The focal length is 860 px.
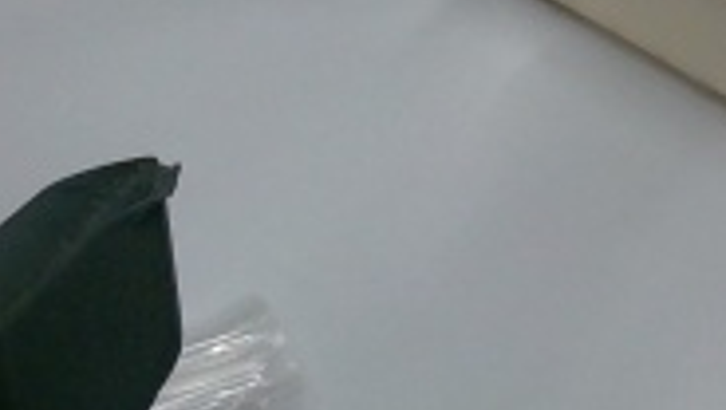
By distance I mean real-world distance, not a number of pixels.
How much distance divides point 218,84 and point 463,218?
119 millimetres

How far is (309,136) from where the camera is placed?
1.130 ft

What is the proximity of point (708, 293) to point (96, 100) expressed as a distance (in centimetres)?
24.6

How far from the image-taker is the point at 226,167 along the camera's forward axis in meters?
0.330

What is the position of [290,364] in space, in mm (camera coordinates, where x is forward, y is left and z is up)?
(271, 22, -50)

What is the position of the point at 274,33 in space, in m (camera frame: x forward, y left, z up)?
(0.388, 0.038, 0.075)

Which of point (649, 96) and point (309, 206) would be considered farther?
point (649, 96)

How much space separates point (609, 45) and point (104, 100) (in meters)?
0.223

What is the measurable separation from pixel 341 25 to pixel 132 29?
0.090 m

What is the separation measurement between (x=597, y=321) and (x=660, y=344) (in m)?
0.023

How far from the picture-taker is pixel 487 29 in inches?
15.66

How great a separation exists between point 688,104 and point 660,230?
8.0 cm

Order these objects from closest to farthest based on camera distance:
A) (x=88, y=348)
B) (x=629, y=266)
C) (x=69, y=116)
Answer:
(x=88, y=348) < (x=629, y=266) < (x=69, y=116)

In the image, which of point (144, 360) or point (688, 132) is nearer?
point (144, 360)

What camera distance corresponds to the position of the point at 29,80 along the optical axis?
35.8cm

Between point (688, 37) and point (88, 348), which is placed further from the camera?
point (688, 37)

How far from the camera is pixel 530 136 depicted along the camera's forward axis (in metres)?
0.350

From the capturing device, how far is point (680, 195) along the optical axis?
0.331 meters

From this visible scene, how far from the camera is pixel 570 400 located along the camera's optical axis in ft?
0.872

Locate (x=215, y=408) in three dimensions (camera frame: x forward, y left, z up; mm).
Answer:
(251, 42, -59)

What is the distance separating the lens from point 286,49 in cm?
38.1

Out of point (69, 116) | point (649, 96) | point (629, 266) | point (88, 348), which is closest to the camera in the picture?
point (88, 348)

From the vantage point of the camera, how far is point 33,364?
72 mm
